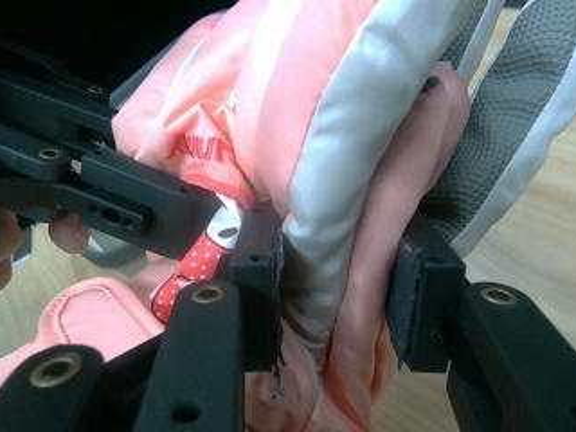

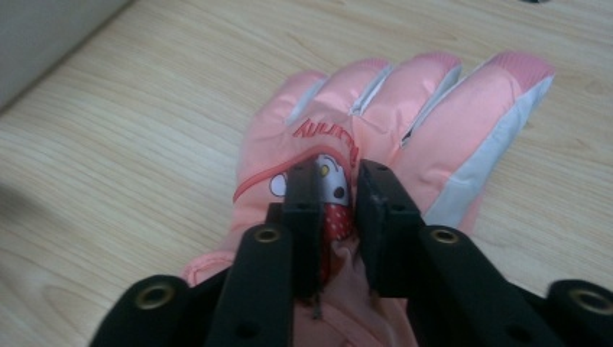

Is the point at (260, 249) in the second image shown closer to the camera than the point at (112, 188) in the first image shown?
yep
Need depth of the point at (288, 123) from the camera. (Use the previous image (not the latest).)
3.0in
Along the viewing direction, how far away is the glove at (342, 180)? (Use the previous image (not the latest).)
2.9in
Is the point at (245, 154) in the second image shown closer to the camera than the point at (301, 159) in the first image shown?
nope
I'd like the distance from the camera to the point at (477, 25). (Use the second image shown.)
10.4in
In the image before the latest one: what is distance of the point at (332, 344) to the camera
3.6in
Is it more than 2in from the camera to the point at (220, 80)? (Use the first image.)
yep
